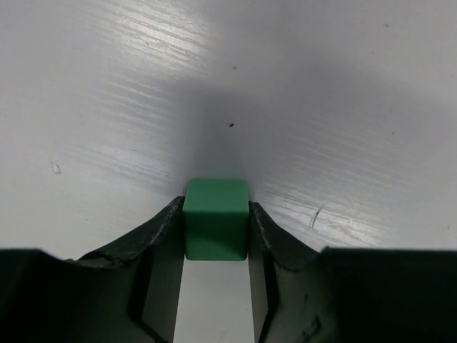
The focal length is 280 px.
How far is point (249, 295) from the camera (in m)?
0.189
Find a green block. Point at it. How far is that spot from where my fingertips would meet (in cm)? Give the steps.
Where the fingertips would meet: at (217, 205), depth ≈ 14.9 cm
Green block: at (216, 204), depth ≈ 12.9 cm
Forward = object depth − fingertip depth = 12.9 − 14.9 = -2.0 cm
Right of the fingertips ≈ 0.1 cm
Down from the fingertips ≈ -0.3 cm
Total distance = √(forward² + right² + down²) = √((-2.0)² + 0.1² + (-0.3)²) = 2.0 cm
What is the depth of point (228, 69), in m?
0.123
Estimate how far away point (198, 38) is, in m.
0.117
